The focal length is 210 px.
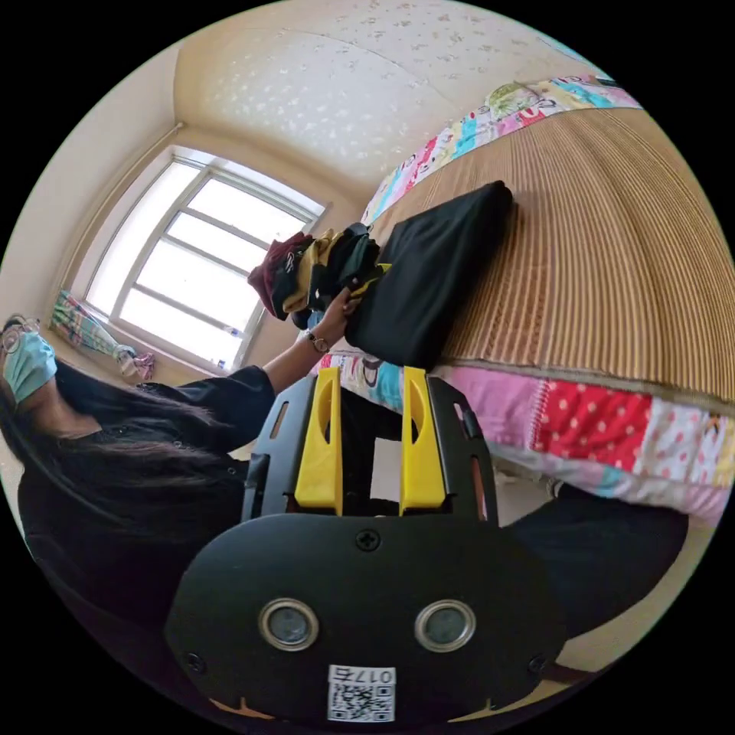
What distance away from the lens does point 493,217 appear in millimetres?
259

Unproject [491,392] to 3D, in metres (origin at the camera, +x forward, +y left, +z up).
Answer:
(0.228, -0.143, -0.020)

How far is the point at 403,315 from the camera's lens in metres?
0.35

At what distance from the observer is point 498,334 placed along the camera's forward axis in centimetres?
23.8

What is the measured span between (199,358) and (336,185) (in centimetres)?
211.5

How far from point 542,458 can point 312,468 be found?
241 mm

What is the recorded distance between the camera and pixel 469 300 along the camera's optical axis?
0.987ft

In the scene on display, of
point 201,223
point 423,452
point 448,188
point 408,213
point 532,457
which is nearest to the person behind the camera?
point 423,452

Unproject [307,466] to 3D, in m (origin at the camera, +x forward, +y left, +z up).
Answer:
(0.068, 0.021, -0.031)

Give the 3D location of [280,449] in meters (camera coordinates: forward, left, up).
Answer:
(0.072, 0.033, -0.027)

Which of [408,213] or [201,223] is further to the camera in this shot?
[201,223]

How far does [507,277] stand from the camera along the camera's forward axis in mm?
251

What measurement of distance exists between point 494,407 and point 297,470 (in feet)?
0.75

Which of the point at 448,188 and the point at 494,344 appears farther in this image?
the point at 448,188

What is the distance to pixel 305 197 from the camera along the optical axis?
5.243ft

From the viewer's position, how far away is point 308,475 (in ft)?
0.22

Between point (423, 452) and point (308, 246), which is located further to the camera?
point (308, 246)

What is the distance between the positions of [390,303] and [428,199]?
1.767ft

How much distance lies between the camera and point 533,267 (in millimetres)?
219

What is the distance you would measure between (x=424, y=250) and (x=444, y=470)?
37.6 cm

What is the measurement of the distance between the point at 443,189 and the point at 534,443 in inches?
29.89

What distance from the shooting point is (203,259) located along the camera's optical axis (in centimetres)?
144.3

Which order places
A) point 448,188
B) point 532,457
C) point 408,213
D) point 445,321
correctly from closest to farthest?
1. point 532,457
2. point 445,321
3. point 448,188
4. point 408,213
